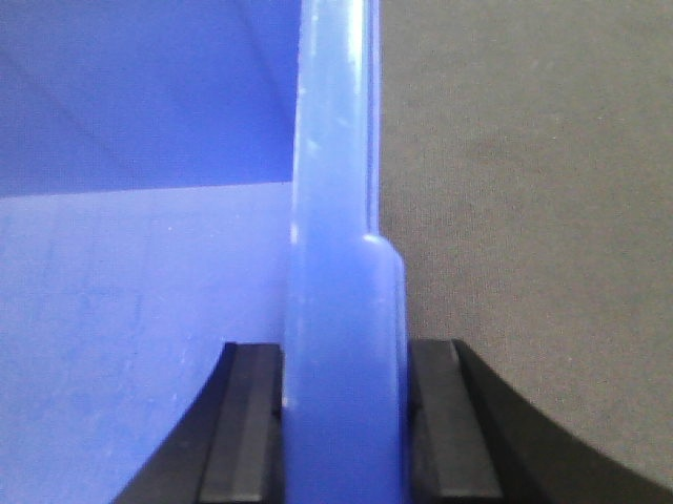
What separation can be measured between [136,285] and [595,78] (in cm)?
50.1

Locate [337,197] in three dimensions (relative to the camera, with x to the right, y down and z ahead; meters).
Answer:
(0.001, -0.007, 0.103)

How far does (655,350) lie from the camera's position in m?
0.388

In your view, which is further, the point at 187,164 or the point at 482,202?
the point at 482,202

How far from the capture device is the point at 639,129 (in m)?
0.504

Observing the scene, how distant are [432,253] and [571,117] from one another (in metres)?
0.217

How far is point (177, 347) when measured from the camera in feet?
0.924

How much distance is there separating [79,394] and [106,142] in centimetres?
13.6

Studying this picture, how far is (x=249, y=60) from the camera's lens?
8.78 inches

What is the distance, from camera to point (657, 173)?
0.475 metres

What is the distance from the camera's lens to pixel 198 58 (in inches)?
8.73

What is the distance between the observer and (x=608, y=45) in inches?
22.40

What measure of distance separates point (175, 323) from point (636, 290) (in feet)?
1.159

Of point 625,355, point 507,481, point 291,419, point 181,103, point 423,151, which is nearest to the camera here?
point 507,481

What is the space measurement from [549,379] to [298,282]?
34.6 cm

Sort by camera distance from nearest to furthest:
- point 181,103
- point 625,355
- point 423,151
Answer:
point 181,103 < point 625,355 < point 423,151

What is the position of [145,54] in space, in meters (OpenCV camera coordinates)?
(-0.079, -0.076, 0.220)

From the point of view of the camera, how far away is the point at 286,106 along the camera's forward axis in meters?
0.253

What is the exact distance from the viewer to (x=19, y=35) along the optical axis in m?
0.204

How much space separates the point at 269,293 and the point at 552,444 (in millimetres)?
226

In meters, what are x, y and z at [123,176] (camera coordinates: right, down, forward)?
(-0.125, -0.035, 0.311)

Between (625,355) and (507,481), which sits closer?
(507,481)
